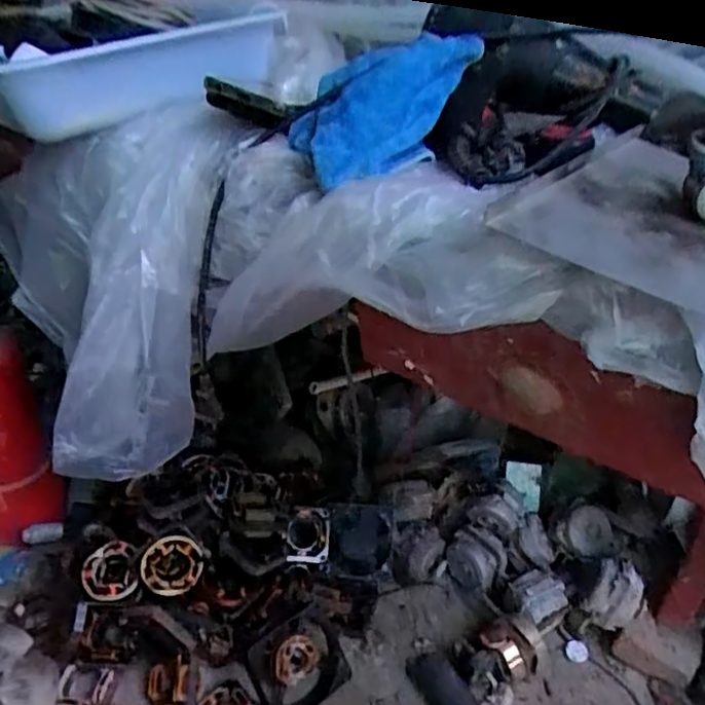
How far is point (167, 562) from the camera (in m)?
0.864
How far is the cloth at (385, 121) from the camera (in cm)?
55.2
